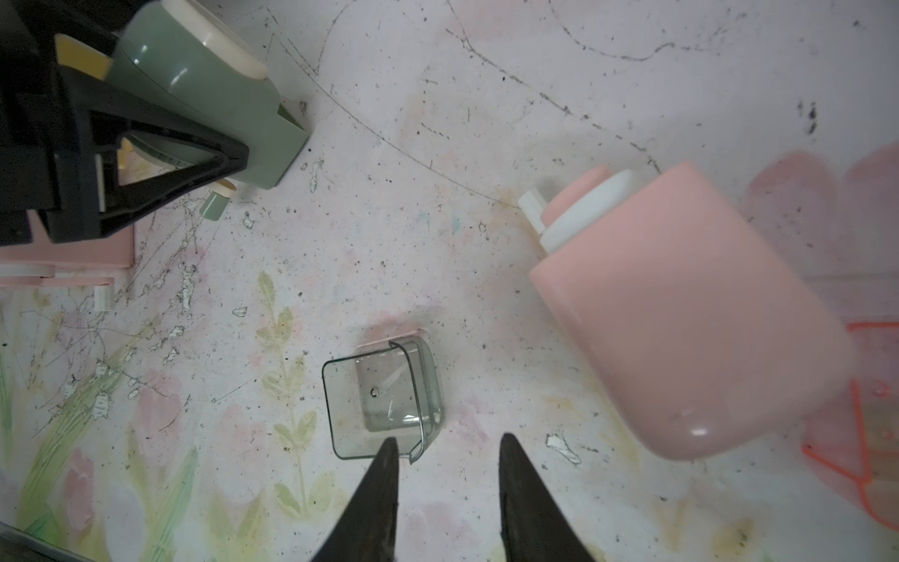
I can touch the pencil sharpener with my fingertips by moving 4.9 in left, 3.7 in up and 4.6 in forward.
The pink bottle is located 2.9 in from the end effector's fingertips.
